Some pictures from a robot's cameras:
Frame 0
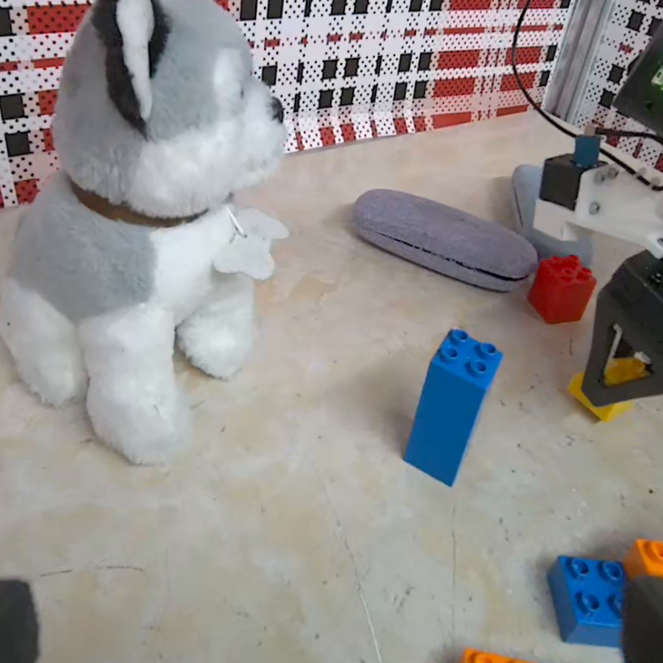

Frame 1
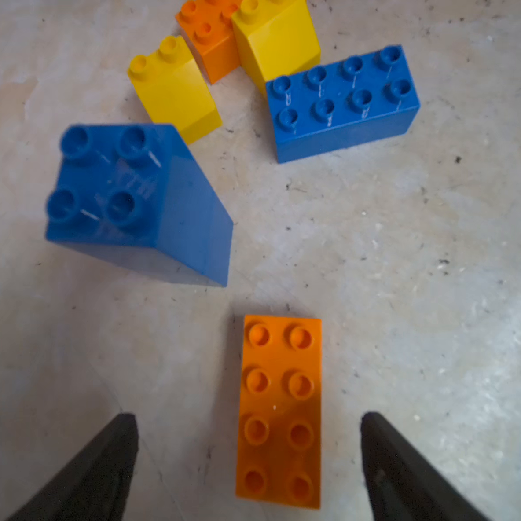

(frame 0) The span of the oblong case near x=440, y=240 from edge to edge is 0.053 meters.
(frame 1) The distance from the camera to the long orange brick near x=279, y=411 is 0.115 meters.
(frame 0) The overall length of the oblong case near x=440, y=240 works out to 0.157 meters.
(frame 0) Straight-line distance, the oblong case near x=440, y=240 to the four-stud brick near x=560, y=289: 0.098 meters.
